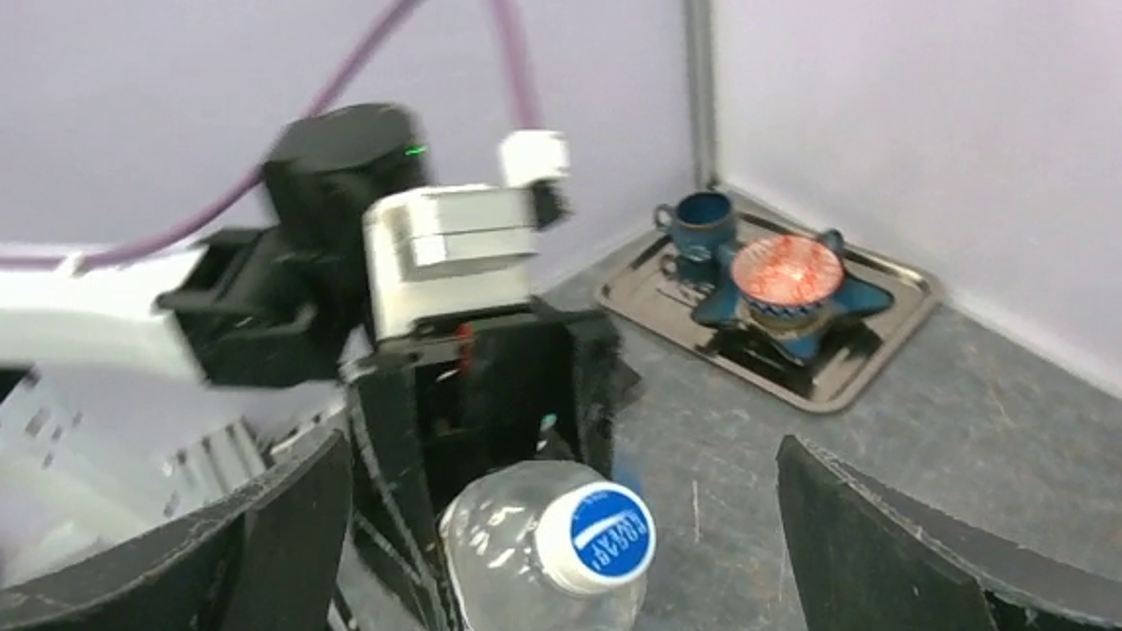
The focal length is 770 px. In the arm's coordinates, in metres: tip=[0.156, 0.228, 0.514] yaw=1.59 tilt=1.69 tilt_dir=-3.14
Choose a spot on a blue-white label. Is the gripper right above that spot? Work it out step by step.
Blue-white label: at (609, 532)
Where the gripper would land: below the picture
Gap right in the picture ≈ 0.001 m
Gap up in the picture ≈ 0.029 m
Picture right, in the arm's axes = (cos(yaw), sin(yaw)) = (cos(1.59), sin(1.59)) = (-0.019, 1.000)
Picture up, in the arm's axes = (-sin(yaw), cos(yaw)) = (-1.000, -0.019)
Move = gap right · picture right + gap up · picture up = 0.001 · (-0.019, 1.000) + 0.029 · (-1.000, -0.019) = (-0.029, 0.000) m
Goal = tip + move = (0.156, 0.228) + (-0.029, 0.000) = (0.127, 0.228) m
Length of the move = √((-0.029)² + 0.000²) = 0.029 m
Lined up (within 0.02 m)? 0.029 ≥ 0.02, so no
